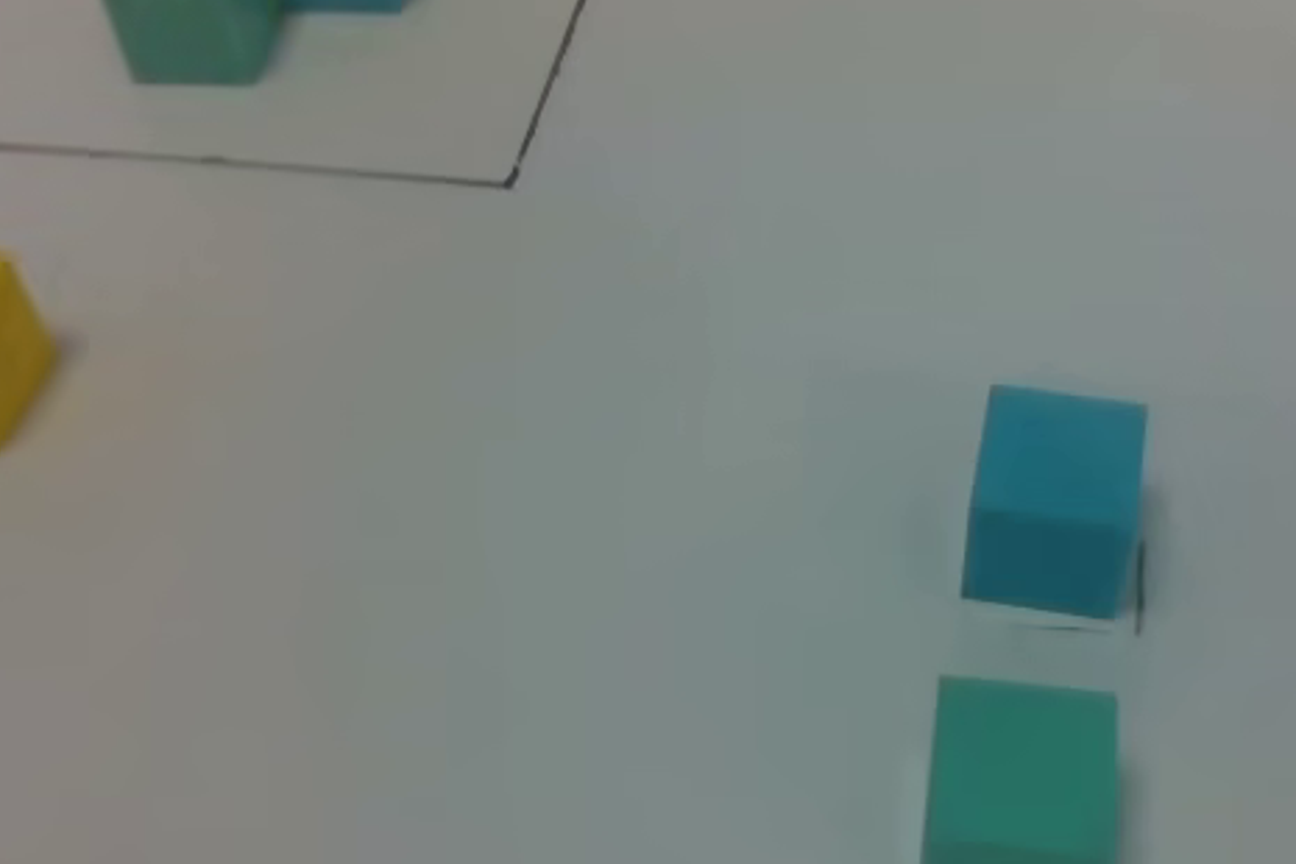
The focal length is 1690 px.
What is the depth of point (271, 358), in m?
0.493
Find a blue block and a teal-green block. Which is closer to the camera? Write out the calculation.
Blue block: at (1054, 489), depth ≈ 41.3 cm
Teal-green block: at (1024, 801), depth ≈ 36.1 cm
Depths: 36.1 < 41.3
Closer: teal-green block
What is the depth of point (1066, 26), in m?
0.595
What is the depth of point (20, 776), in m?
0.406
